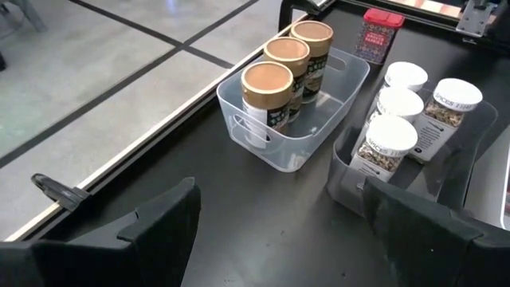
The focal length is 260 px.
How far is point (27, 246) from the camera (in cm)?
3.5
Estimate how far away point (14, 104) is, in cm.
159.4
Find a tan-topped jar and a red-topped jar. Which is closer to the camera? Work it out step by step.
Tan-topped jar: pixel (311, 31), depth: about 35.7 cm
Red-topped jar: pixel (383, 22), depth: about 47.0 cm
Comparison: 35.7 < 47.0
Answer: tan-topped jar
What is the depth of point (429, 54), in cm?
53.4
